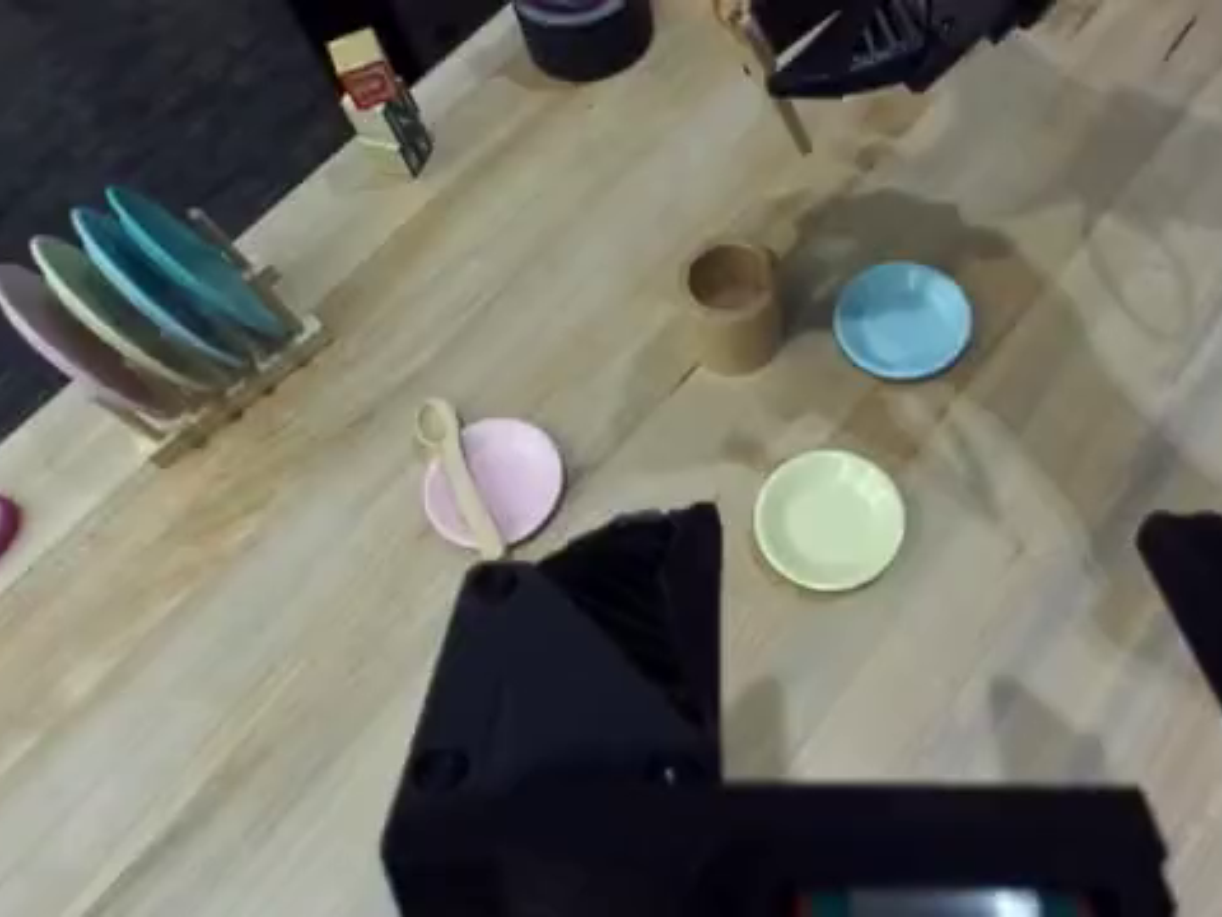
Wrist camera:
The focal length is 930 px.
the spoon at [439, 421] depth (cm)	55.3
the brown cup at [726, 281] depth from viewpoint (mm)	530
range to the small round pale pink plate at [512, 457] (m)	0.532
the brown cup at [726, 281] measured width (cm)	4.7
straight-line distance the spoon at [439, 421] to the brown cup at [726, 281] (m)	0.190
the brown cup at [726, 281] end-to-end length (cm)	7.4
